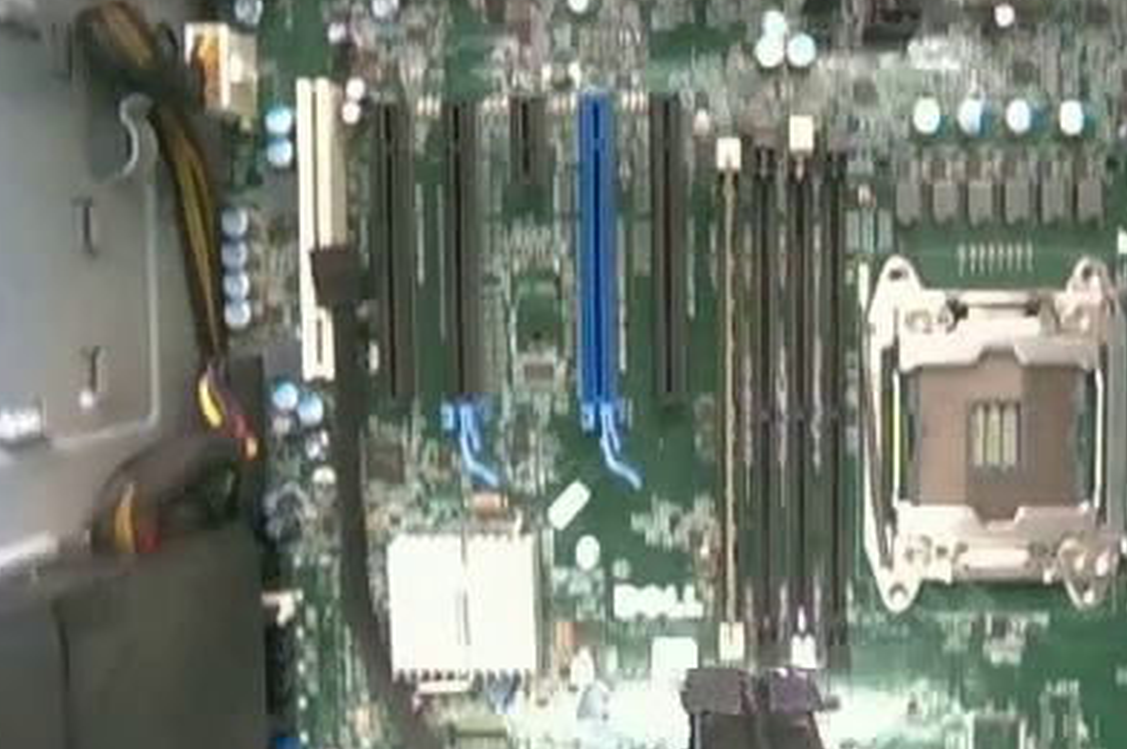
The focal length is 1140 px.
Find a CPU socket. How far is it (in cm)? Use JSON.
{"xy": [995, 387], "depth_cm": 32.9}
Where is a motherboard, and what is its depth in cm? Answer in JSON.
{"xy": [837, 286], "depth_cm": 33.0}
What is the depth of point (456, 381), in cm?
33.5
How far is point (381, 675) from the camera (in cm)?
34.2
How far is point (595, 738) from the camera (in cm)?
34.3
